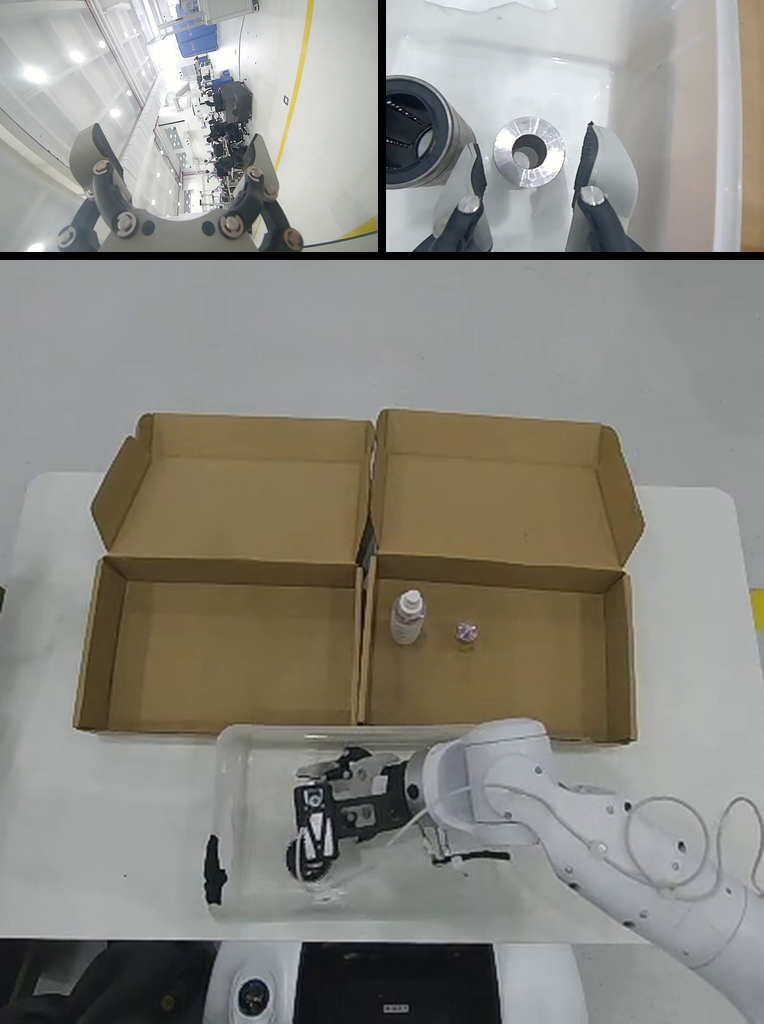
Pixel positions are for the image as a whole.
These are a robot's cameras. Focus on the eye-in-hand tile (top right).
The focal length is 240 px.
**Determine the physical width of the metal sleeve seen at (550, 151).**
3.8 cm

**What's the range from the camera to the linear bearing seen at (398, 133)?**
13.7 cm

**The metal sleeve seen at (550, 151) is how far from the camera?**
12.6 cm

